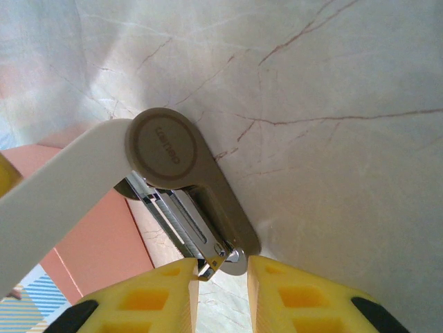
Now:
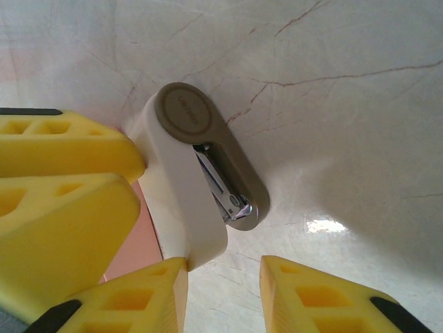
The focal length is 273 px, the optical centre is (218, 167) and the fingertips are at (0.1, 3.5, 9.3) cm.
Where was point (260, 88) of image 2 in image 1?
[247, 125]
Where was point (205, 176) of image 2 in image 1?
[186, 222]
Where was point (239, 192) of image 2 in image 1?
[225, 238]
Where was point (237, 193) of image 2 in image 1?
[223, 239]
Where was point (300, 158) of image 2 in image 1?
[300, 208]
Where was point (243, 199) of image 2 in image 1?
[230, 246]
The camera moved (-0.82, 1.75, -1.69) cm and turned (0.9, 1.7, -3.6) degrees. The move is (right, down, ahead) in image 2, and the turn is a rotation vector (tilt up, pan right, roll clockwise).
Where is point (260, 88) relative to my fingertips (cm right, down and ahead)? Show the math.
In image 1: (247, 125)
Lens distortion: small
With the camera's turn undone = (247, 125) rotated by (-0.9, -1.7, 3.6) degrees = (241, 131)
Shift in y = 131 - 88 = 43 px
Pixels from centre = 131 - 167 = -36 px
Depth = (focal length · move down - pixels from centre · move ahead) / shift = (273 · 1.75 - (-36) · (-1.69)) / 43 = (477.75 - 60.84) / 43 = 416.91 / 43 = 9.7 cm
Right of the camera = (x - centre x) · depth / focal length = (260 - 218) · 9.7 / 273 = 1.5 cm
Down from the camera = (y - centre y) · depth / focal length = (88 - 167) · 9.7 / 273 = -2.8 cm
From the fingertips = (right, down, depth) - fingertips = (1.5, -2.8, 9.7) - (0.1, 3.5, 9.3) = (1.4, -6.3, 0.4) cm
Between the fingers? no
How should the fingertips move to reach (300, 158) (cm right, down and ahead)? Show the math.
In image 1: (300, 208)
Lens distortion: small
With the camera's turn undone = (300, 208) rotated by (-0.9, -1.7, 3.6) degrees = (289, 217)
Shift in y = 217 - 158 = 59 px
Pixels from centre = 217 - 167 = 50 px
Depth = (focal length · move down - pixels from centre · move ahead) / shift = (273 · 1.75 - 50 · (-1.69)) / 59 = (477.75 - (-84.5)) / 59 = 562.25 / 59 = 9.5 cm
Right of the camera = (x - centre x) · depth / focal length = (300 - 218) · 9.5 / 273 = 2.9 cm
Down from the camera = (y - centre y) · depth / focal length = (158 - 167) · 9.5 / 273 = -0.3 cm
From the fingertips = (right, down, depth) - fingertips = (2.9, -0.3, 9.5) - (0.1, 3.5, 9.3) = (2.8, -3.8, 0.2) cm
Between the fingers? no
